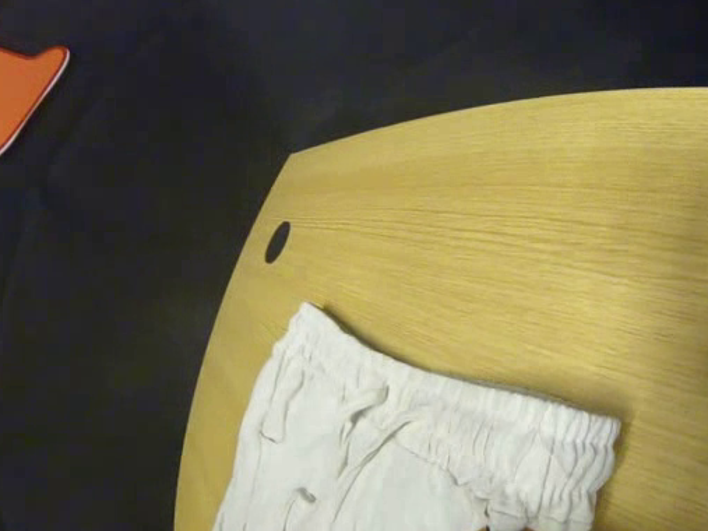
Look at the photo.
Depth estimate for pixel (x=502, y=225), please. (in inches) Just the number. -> 9.8
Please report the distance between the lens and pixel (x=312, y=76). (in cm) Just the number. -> 61.2
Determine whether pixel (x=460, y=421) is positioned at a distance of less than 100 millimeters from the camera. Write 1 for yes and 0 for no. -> 0
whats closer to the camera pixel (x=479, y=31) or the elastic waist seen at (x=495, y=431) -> elastic waist seen at (x=495, y=431)
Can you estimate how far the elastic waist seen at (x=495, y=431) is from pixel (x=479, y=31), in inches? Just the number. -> 24.3
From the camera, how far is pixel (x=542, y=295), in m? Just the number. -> 0.203
